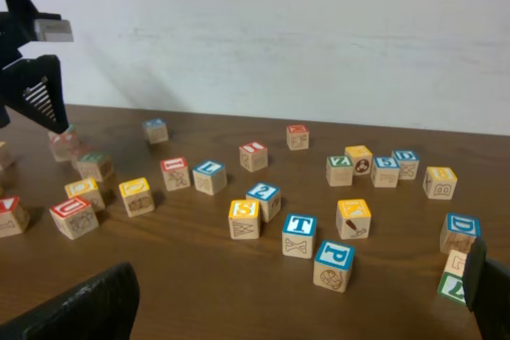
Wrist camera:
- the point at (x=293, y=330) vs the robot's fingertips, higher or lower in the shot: lower
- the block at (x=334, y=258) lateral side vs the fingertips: right
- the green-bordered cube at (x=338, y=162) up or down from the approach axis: down
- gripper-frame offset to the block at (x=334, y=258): right 30 millimetres, then down 112 millimetres, then forward 154 millimetres
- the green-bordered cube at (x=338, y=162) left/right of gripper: right
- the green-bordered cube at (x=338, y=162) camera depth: 422 millimetres
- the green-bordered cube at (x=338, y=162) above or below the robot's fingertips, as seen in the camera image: above
